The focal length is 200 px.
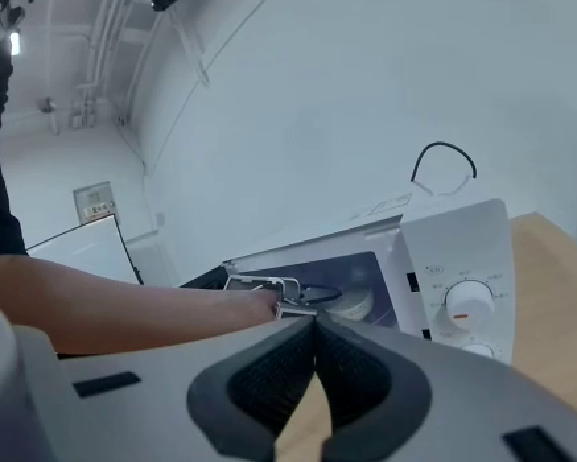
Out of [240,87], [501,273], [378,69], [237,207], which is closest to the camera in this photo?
[501,273]

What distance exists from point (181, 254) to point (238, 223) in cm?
110.8

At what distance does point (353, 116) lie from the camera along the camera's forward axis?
612mm

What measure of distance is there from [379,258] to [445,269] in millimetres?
69

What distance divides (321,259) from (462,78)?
68.5 centimetres

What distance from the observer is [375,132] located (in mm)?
586

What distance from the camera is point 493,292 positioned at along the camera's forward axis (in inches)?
3.98

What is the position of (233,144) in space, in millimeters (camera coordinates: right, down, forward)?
(-311, -463, 1024)

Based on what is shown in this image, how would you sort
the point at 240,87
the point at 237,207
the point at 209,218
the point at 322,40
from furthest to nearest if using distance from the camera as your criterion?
the point at 209,218
the point at 237,207
the point at 240,87
the point at 322,40

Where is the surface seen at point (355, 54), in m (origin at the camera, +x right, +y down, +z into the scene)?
(0.217, -0.618, 0.519)

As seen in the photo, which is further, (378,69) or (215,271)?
(378,69)

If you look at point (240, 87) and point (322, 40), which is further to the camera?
point (240, 87)

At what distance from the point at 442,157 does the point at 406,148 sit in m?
0.124

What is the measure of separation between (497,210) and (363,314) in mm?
274

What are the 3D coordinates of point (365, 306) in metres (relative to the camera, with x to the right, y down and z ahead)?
(0.125, 0.130, 0.311)

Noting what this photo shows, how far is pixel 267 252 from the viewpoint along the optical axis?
11.81 inches

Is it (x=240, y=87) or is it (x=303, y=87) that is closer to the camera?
(x=303, y=87)

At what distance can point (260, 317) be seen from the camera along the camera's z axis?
8.81 inches

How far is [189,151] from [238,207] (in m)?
0.625

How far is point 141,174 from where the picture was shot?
6.805 ft

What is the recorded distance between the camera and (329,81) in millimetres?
612

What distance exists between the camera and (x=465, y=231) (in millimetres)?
105

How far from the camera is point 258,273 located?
351 millimetres
